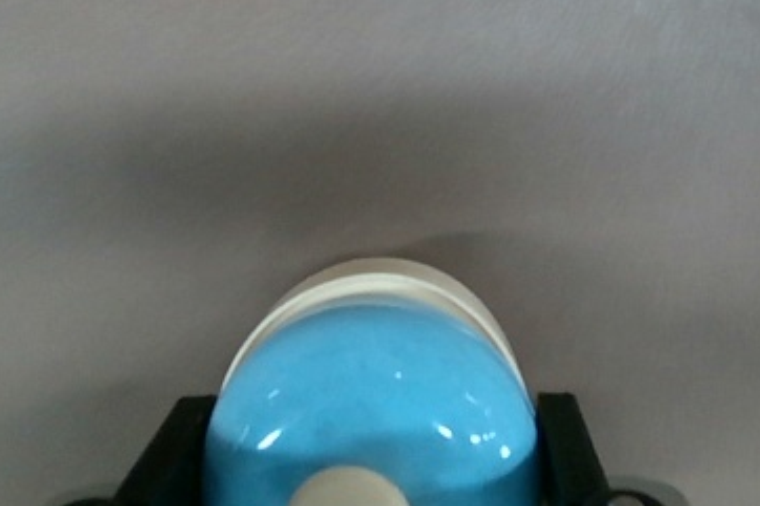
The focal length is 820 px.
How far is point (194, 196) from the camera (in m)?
0.176
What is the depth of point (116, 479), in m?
0.180
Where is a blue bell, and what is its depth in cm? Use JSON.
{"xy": [366, 492], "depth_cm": 12.1}
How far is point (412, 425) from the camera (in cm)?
12.5
